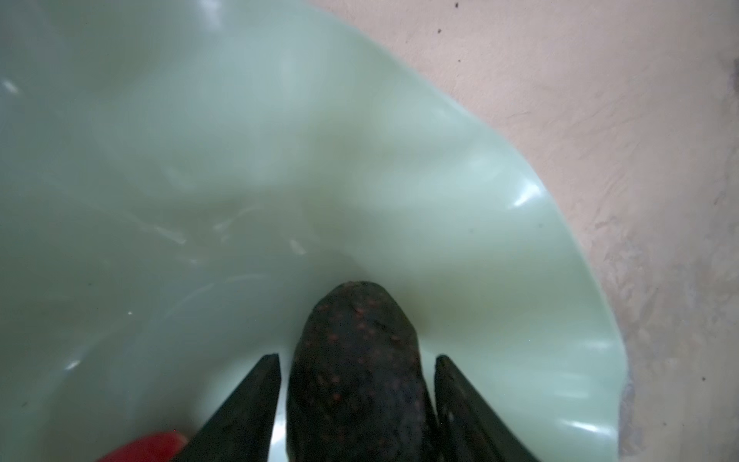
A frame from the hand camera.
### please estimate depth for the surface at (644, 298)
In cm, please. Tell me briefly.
Its depth is about 16.5 cm.

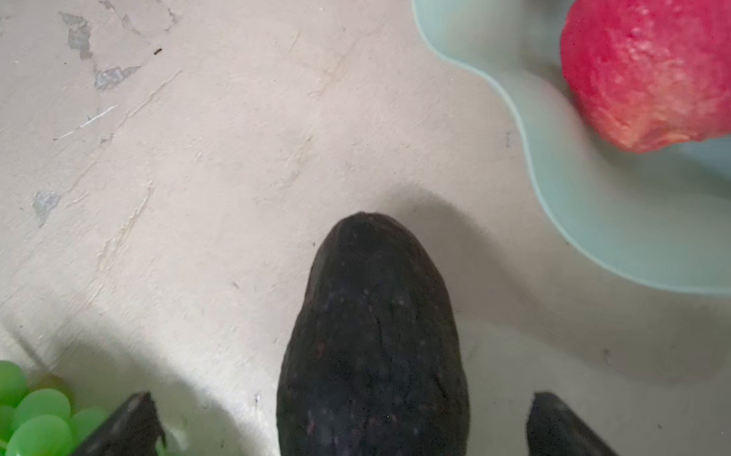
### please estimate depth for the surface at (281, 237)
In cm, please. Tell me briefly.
Its depth is about 19.3 cm.

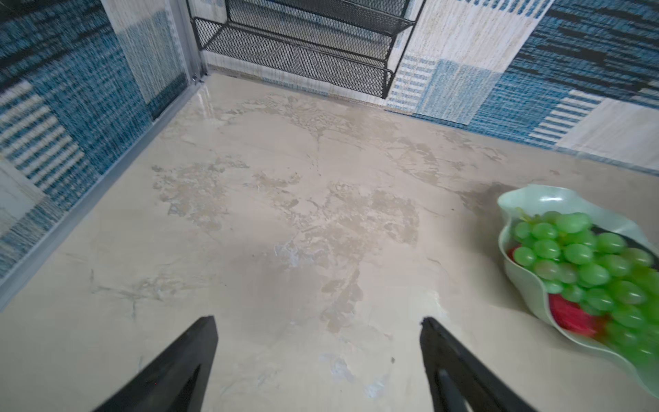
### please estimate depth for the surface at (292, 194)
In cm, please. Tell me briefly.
Its depth is about 33.9 cm.

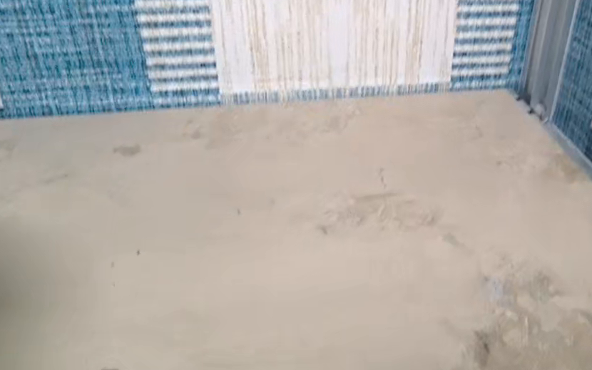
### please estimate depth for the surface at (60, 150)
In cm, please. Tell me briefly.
Its depth is about 43.6 cm.

